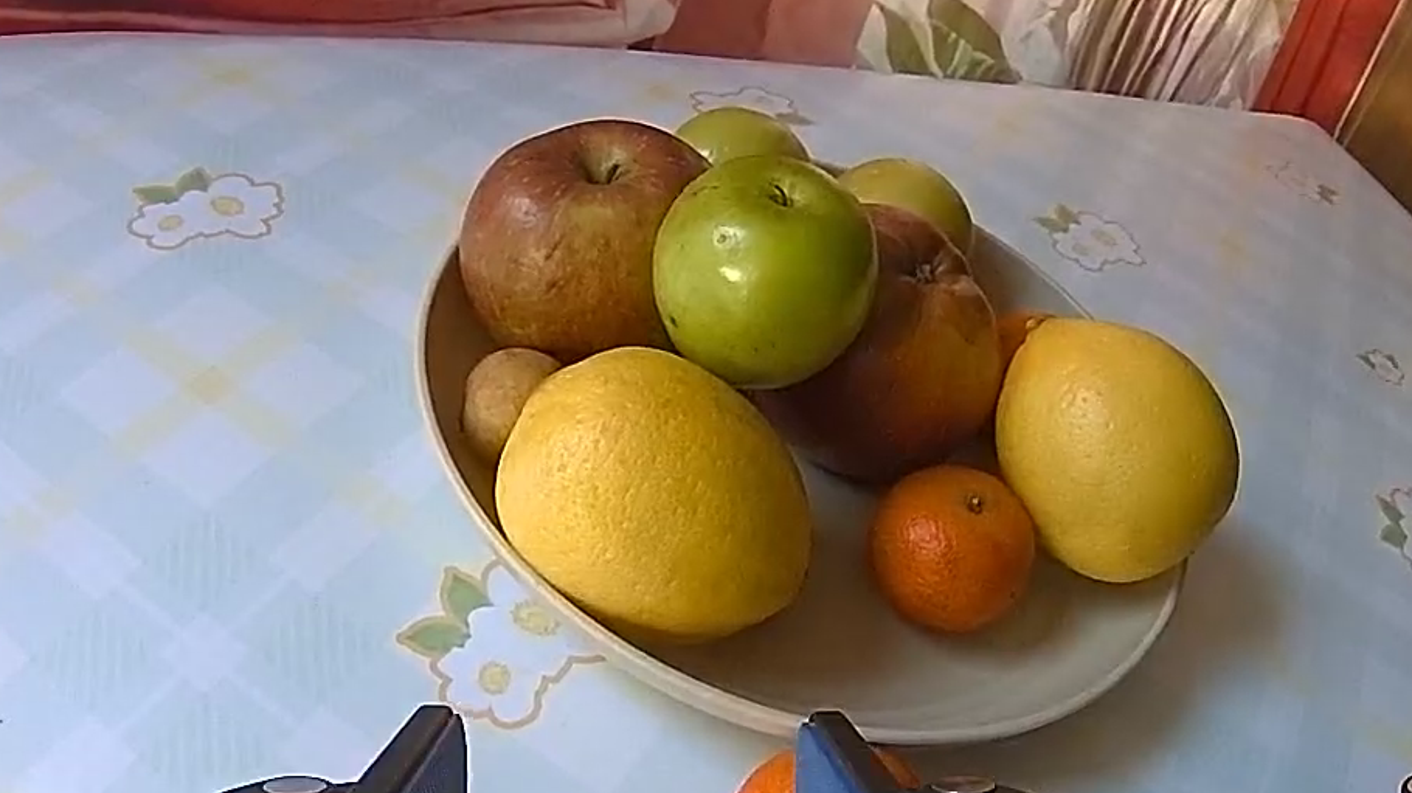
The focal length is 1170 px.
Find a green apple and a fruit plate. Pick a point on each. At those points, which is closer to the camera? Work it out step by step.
Green apple: at (764, 253), depth ≈ 21.5 cm
Fruit plate: at (919, 688), depth ≈ 24.5 cm
Depths: 21.5 < 24.5
Answer: green apple
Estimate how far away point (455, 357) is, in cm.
25.8
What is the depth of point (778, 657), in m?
0.243
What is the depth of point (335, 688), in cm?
22.3
